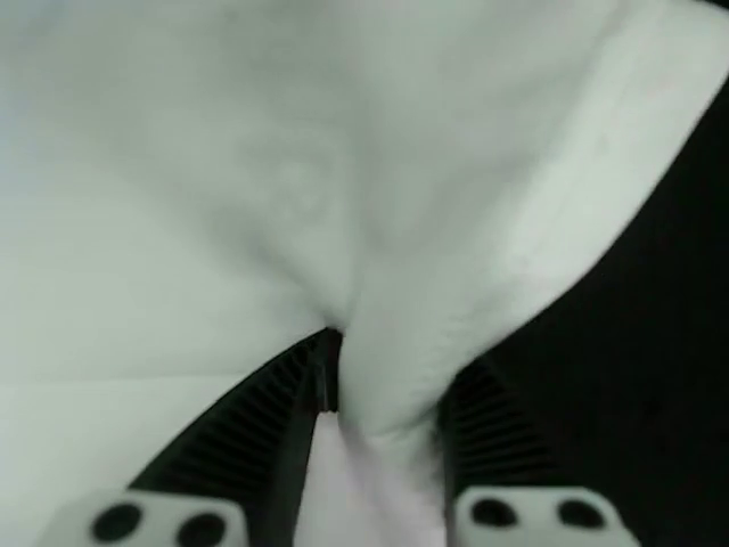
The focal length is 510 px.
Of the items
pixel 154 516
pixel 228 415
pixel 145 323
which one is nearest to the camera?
pixel 154 516

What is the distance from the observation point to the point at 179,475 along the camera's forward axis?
0.096m

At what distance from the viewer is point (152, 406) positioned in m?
0.164

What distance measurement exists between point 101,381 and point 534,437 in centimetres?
13.3

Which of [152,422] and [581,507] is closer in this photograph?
[581,507]

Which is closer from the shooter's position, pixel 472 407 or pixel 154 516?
pixel 154 516

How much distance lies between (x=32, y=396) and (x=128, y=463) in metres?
0.037

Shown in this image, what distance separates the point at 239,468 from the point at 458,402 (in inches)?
1.89

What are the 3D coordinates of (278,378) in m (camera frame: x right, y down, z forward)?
(-0.025, 0.025, 0.124)

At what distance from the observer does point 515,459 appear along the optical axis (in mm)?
100

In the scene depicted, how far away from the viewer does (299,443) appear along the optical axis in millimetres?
115

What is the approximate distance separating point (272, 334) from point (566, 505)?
108 mm

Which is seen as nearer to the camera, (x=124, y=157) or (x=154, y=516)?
(x=154, y=516)

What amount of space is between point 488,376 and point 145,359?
0.352ft

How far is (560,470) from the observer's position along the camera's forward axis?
97 millimetres

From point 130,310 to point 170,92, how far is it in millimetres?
66

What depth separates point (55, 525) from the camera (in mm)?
77

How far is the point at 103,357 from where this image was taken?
0.532 feet

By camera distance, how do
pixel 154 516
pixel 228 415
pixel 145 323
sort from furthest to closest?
pixel 145 323 > pixel 228 415 > pixel 154 516

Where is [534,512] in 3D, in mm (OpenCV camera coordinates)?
(25, 39, 84)

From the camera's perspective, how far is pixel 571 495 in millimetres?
88

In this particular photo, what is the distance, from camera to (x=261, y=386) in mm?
120

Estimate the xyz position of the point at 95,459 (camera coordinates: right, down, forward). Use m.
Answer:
(-0.092, 0.060, 0.166)
